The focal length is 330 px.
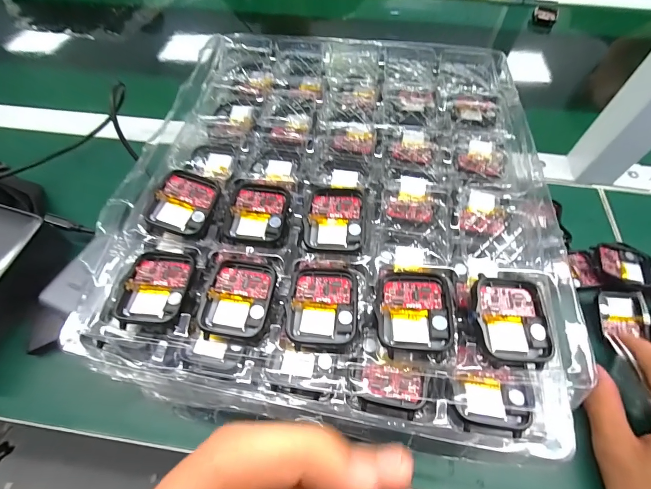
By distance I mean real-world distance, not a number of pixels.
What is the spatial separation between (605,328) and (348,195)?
0.243 m

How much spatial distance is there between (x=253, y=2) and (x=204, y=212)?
100.6 cm

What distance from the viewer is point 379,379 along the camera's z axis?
169 mm

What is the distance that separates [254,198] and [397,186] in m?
0.099

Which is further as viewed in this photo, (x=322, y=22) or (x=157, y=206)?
(x=322, y=22)

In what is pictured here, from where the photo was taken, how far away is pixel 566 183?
1.197 feet

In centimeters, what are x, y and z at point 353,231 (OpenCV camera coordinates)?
(1.7, -0.8, 20.0)

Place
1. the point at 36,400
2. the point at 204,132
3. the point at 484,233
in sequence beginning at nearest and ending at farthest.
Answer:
the point at 484,233, the point at 204,132, the point at 36,400

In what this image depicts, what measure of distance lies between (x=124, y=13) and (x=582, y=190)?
94.8cm

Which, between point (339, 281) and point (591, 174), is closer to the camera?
point (339, 281)

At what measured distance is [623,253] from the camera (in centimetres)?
29.4

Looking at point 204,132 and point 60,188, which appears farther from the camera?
point 60,188

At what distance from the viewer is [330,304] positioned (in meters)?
0.181

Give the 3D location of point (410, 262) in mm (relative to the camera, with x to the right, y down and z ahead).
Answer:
(53, 11, 204)

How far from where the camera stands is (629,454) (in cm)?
20.6

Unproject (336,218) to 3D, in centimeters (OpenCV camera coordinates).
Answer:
(0.7, -1.6, 20.6)

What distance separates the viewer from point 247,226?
0.683ft

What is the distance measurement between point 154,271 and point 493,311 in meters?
0.191

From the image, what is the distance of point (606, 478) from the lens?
0.216m

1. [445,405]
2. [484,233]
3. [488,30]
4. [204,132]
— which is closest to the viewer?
[445,405]

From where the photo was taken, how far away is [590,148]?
1.120ft

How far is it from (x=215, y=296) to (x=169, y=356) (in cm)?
3.9

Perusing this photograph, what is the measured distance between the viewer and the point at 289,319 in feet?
0.571
